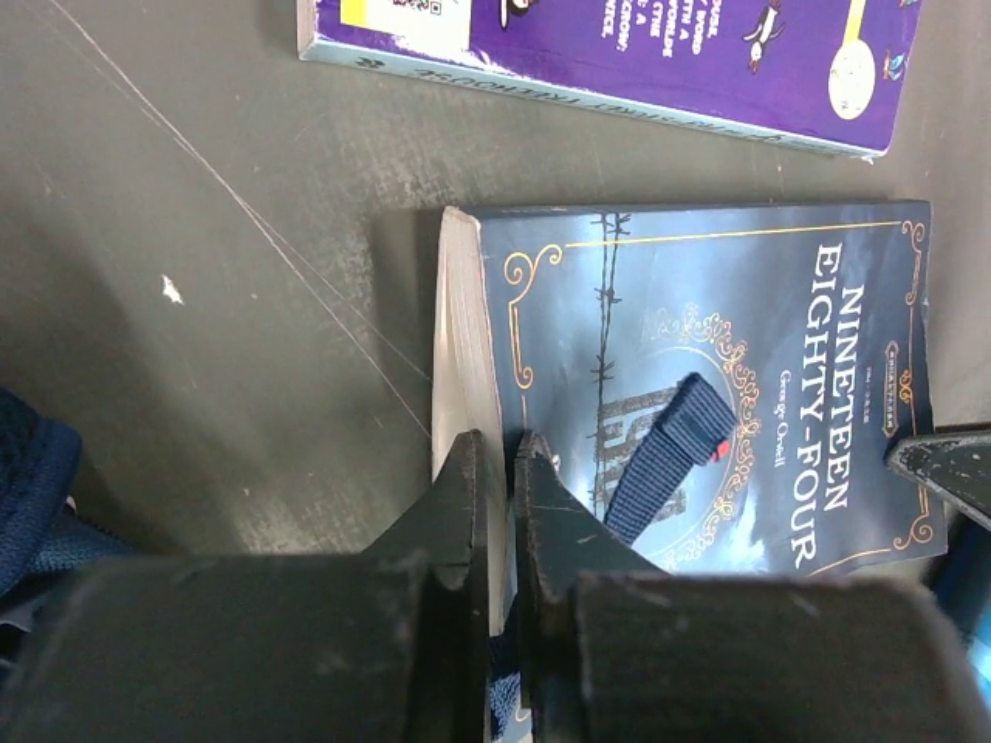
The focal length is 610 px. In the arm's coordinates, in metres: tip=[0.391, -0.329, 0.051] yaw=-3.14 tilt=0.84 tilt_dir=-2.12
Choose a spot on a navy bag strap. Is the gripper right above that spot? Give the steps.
Navy bag strap: at (666, 455)
Spot straight below the gripper: (456, 422)
Gap right in the picture ≈ 0.056 m
Gap up in the picture ≈ -0.012 m
Picture right, in the arm's axes = (cos(yaw), sin(yaw)) = (cos(-3.14), sin(-3.14)) = (-1.000, -0.002)
Picture up, in the arm's axes = (-sin(yaw), cos(yaw)) = (0.002, -1.000)
Move = gap right × picture right + gap up × picture up = 0.056 × (-1.000, -0.002) + (-0.012) × (0.002, -1.000) = (-0.056, 0.012) m
Goal = tip + move = (0.391, -0.329) + (-0.056, 0.012) = (0.335, -0.317) m
Distance to move = √((-0.056)² + 0.012²) = 0.057 m
Lined up (within 0.02 m)? 0.057 ≥ 0.02, so no
